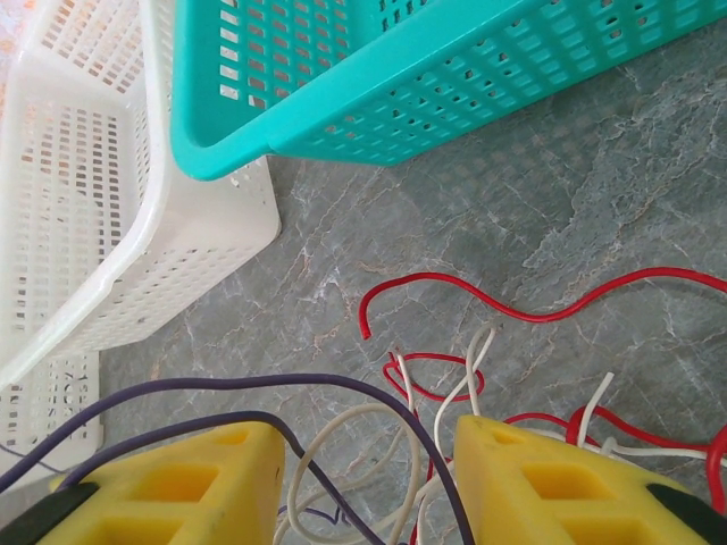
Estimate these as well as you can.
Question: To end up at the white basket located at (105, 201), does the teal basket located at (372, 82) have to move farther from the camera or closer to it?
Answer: Farther

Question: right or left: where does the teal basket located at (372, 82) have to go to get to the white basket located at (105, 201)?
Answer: Left

